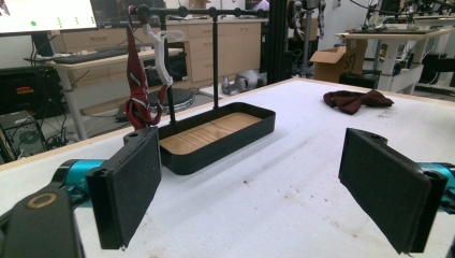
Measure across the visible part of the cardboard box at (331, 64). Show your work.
Physical span ≈ 52.6 cm
Opposite edges: (314, 71), (364, 53)
Apparent span = √((364 - 314)² + (71 - 53)²) = 53 px
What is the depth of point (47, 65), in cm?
128.7
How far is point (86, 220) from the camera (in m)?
0.231
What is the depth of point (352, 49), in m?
2.142
